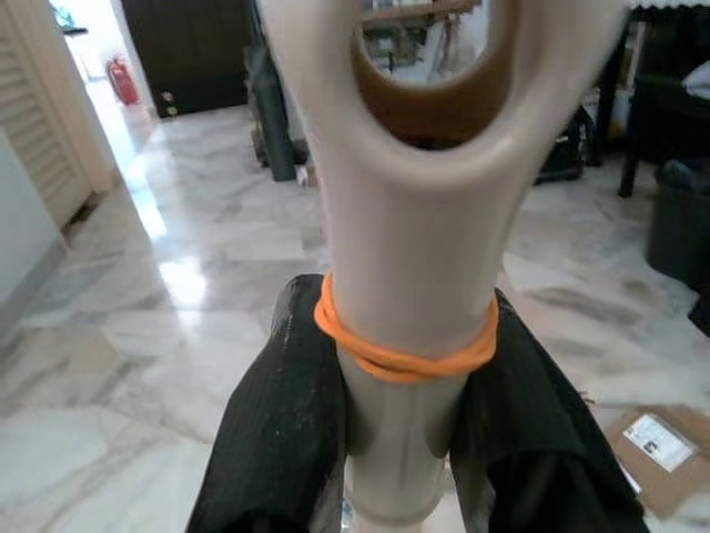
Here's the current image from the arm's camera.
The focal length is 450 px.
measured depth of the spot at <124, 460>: 0.977 m
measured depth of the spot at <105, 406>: 1.109 m
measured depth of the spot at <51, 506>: 0.902 m
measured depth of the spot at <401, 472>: 0.081 m
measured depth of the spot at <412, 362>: 0.061 m
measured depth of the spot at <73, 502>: 0.905 m
